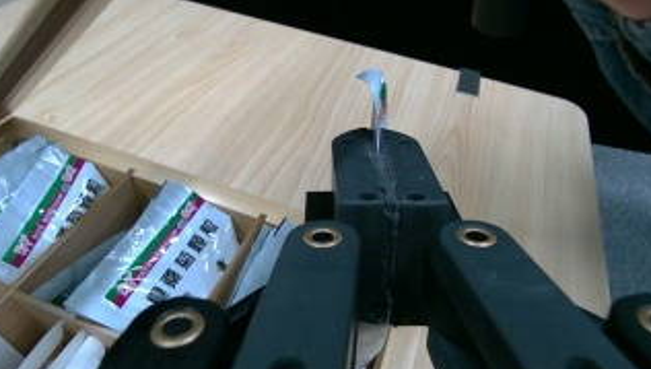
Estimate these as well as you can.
Input: Depth of pixel <225, 120> from the viewer?
Options: 177 millimetres | 368 millimetres
Output: 368 millimetres
Input: Are the camera and pixel <104, 324> separated by more than 400 millimetres?
Options: Yes | No
Output: No
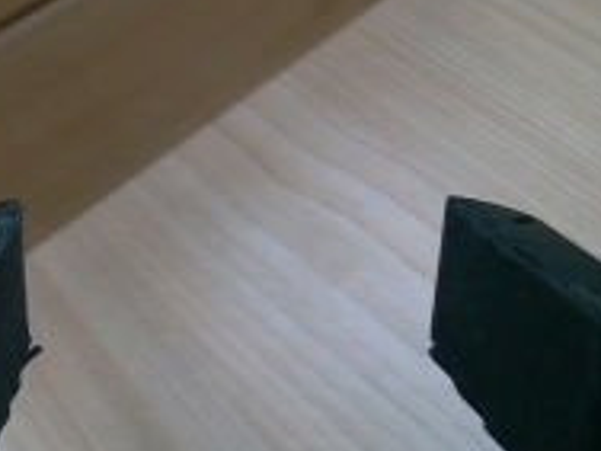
Input: Depth of pixel <228, 39> from the viewer?
Options: 189 millimetres | 301 millimetres
Output: 189 millimetres
Input: Are the camera and pixel <30, 391> separated by more than 400 millimetres?
Options: Yes | No
Output: No
